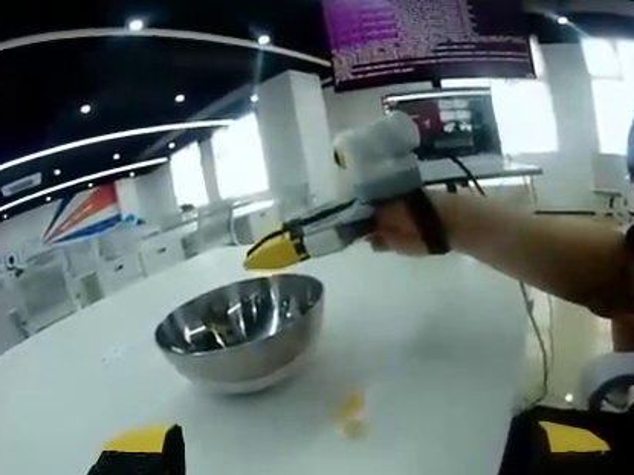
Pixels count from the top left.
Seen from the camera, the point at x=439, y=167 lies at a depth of 31.8 inches.
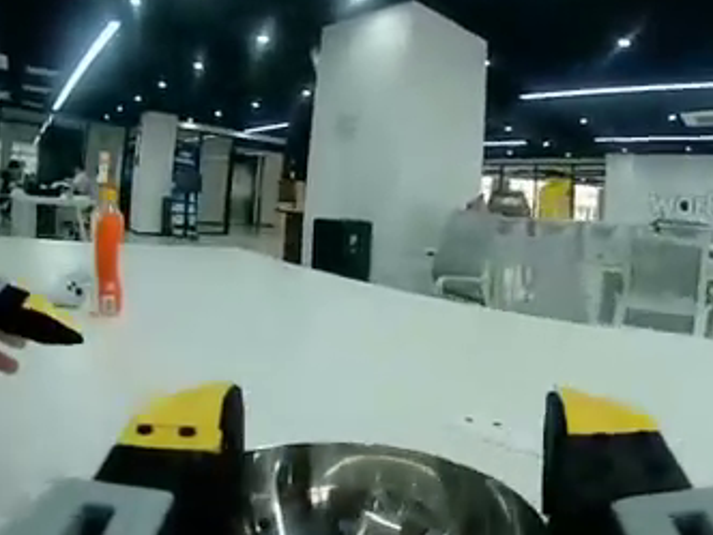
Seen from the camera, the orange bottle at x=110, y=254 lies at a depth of 30.6 inches.
